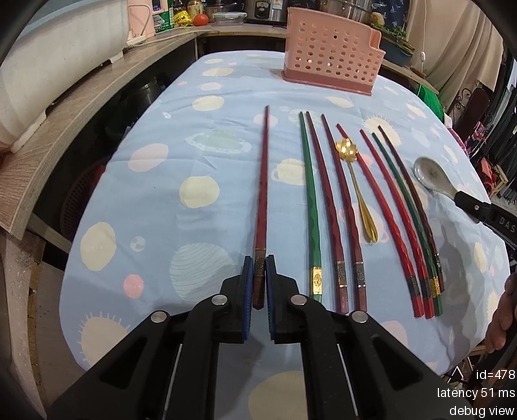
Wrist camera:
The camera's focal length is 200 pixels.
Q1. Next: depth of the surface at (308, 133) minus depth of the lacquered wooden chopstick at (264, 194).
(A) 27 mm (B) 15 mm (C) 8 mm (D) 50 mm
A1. (D)

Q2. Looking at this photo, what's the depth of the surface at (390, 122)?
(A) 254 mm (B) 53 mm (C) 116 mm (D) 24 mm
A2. (A)

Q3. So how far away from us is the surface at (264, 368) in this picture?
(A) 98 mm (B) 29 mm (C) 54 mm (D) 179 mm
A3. (A)

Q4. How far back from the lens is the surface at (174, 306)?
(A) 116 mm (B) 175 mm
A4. (A)

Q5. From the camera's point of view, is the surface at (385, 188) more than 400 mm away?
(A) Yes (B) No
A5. (B)

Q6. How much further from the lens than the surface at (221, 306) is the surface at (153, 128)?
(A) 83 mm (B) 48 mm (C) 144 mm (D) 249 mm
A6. (C)

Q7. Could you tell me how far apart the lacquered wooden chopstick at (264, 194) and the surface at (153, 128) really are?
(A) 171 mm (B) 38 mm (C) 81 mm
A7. (A)

